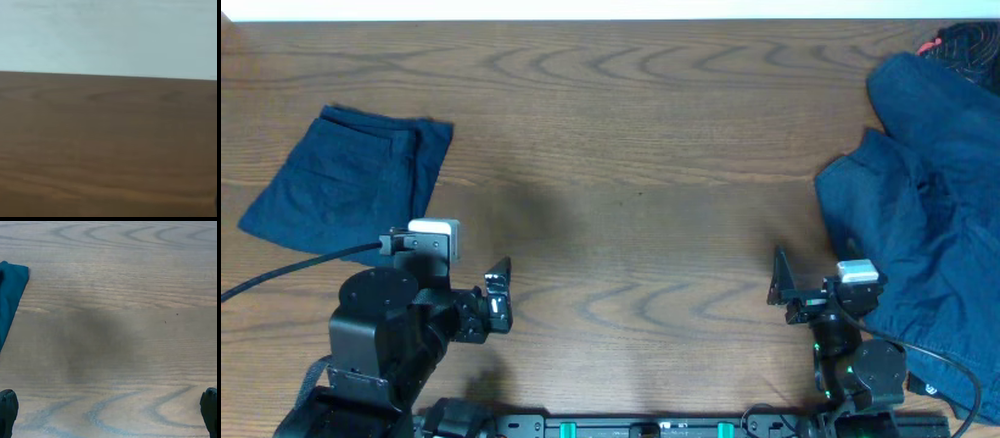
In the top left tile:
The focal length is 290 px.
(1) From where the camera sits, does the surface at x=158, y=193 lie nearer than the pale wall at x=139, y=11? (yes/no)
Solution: Yes.
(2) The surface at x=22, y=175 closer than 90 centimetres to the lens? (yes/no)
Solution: Yes.
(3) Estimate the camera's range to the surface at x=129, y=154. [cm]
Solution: 39.0 centimetres.
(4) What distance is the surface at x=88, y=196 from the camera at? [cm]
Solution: 32.8 centimetres.
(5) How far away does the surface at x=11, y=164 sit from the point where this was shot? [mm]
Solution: 385 millimetres.
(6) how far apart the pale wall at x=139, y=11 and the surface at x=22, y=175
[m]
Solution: 0.362 metres.
